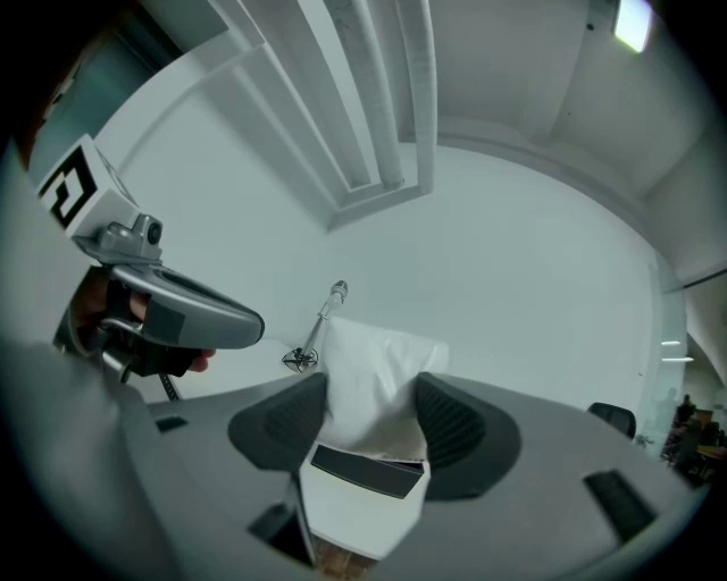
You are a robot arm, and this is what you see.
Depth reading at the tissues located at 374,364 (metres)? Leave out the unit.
0.106
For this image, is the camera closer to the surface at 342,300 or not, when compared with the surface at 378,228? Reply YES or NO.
YES.
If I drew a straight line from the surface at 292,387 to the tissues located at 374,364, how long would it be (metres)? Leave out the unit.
0.052
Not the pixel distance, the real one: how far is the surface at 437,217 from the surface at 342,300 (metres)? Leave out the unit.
0.661
